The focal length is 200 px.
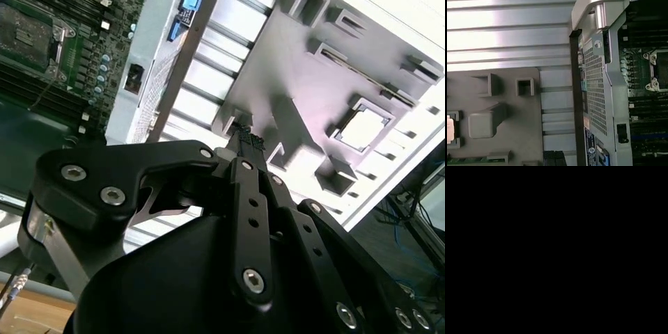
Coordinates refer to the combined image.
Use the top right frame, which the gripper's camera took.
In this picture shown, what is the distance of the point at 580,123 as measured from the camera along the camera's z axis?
364mm

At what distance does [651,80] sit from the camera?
1.214ft

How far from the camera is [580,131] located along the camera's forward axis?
365mm

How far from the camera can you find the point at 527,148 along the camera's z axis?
0.37 metres

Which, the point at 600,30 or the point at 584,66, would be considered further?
the point at 584,66

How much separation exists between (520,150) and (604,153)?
17.7cm

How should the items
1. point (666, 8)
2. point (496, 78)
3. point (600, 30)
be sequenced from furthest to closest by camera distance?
1. point (496, 78)
2. point (666, 8)
3. point (600, 30)

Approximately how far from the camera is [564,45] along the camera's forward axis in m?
0.38

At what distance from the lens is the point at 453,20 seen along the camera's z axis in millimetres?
363

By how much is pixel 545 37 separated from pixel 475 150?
9.59 inches

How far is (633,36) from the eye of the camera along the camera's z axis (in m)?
0.37

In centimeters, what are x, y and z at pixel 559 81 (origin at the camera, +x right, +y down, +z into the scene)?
(0.2, -0.3, 37.9)

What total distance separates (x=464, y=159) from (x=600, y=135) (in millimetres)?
243

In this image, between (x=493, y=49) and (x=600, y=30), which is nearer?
(x=600, y=30)

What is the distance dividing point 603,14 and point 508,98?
0.738 ft

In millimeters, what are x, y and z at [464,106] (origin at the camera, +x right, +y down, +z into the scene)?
(-169, 42, 357)

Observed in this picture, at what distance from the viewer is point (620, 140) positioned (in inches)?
8.40
